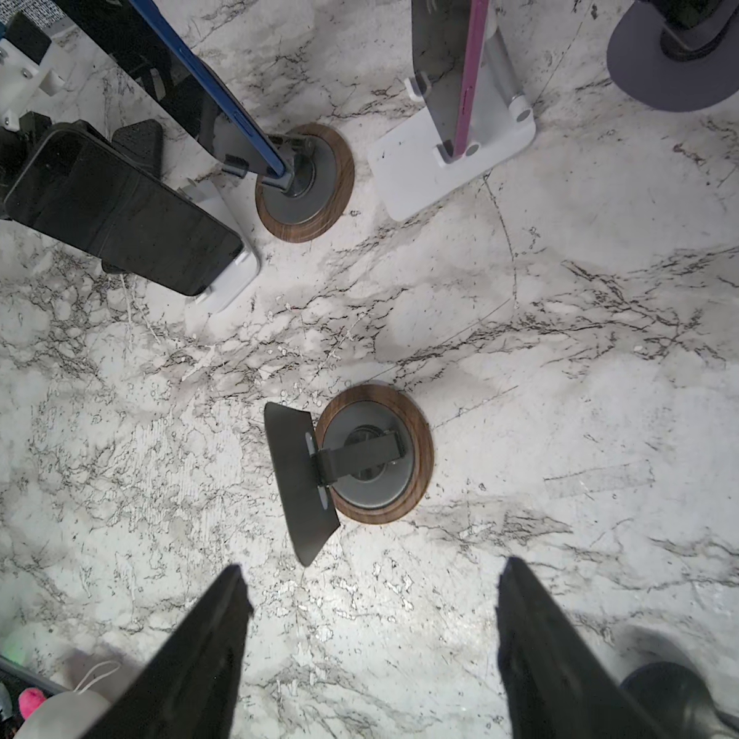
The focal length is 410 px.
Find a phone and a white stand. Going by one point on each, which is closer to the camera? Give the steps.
Phone: at (80, 196), depth ≈ 26.4 cm
White stand: at (417, 178), depth ≈ 30.3 cm
Compare the depths: 26.4 < 30.3
Closer: phone
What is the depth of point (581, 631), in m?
0.245
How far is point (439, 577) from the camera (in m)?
0.281
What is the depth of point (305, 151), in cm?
33.3
